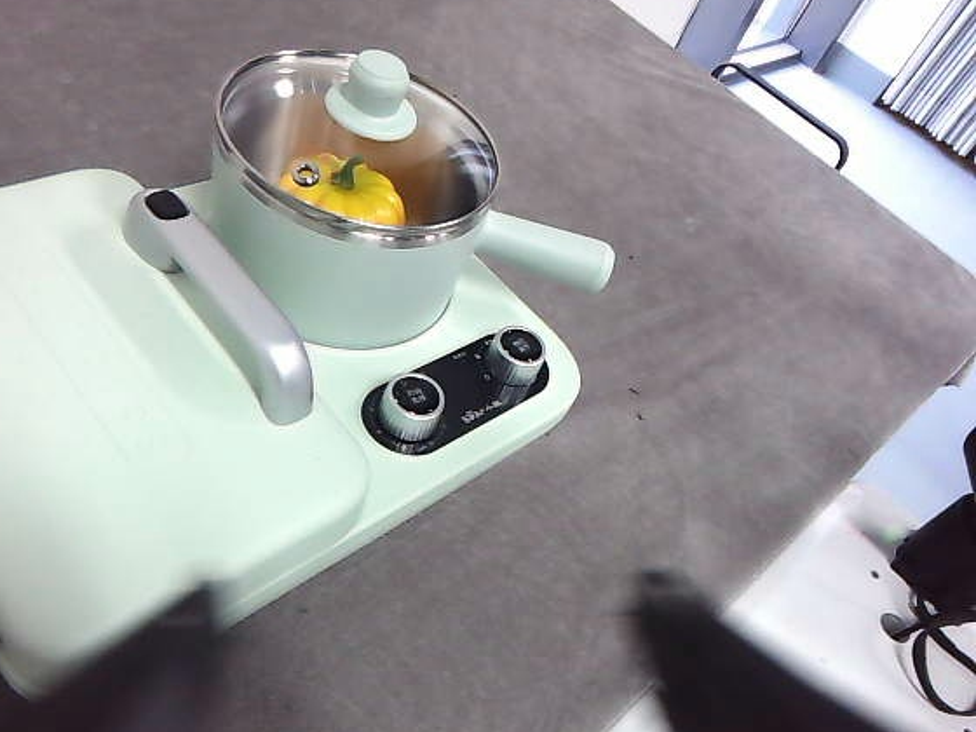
Q: what sideways move puts the gripper in line with the lid at (300,114)?
A: Left by 76 mm.
Q: Distance the end effector must still advance to draw level with the lid at (300,114)?
A: Approx. 381 mm.
Q: Point the gripper at the lid at (300,114): going by the camera picture, up or down?
A: Up.
